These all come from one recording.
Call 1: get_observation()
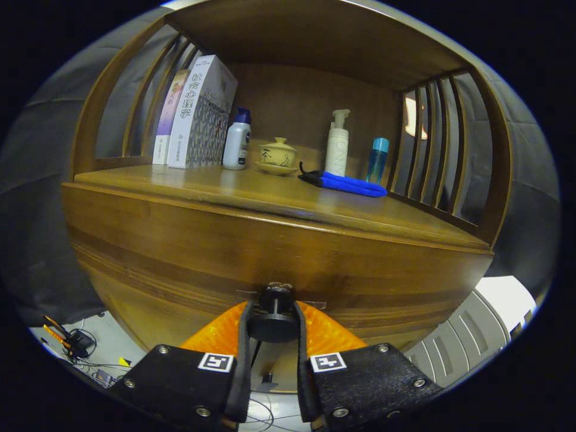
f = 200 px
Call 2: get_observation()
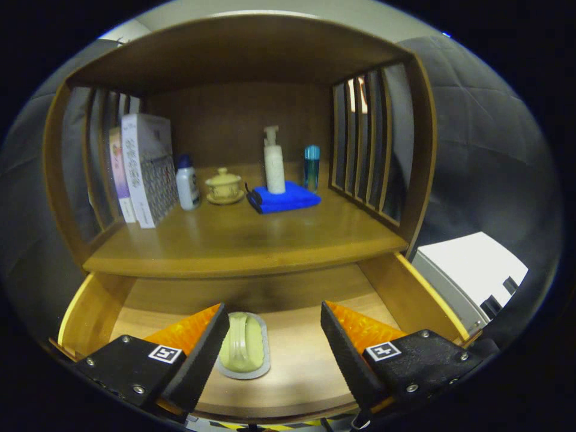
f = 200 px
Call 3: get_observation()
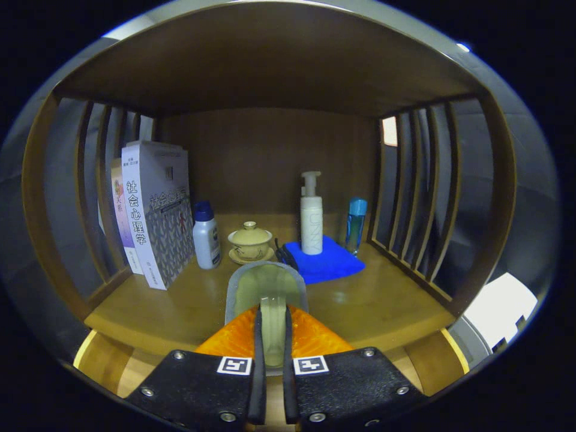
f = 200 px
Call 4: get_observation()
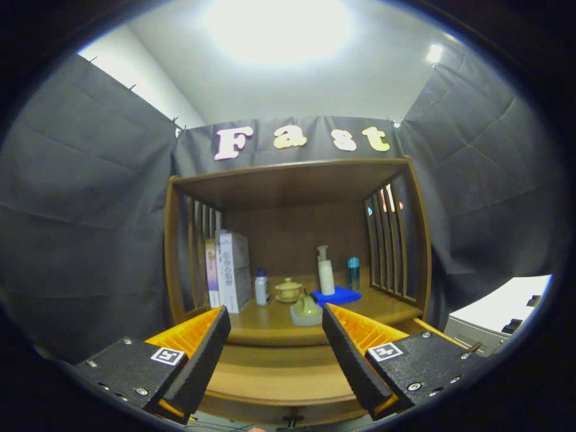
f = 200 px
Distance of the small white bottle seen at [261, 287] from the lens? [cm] 52.9 cm
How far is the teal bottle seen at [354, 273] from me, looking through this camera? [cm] 56.8 cm
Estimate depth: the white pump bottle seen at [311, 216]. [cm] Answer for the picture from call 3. 36.9 cm
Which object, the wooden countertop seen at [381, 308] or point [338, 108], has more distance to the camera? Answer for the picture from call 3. point [338, 108]
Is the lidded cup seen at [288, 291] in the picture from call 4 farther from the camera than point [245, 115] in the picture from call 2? yes
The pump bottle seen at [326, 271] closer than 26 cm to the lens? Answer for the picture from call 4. no
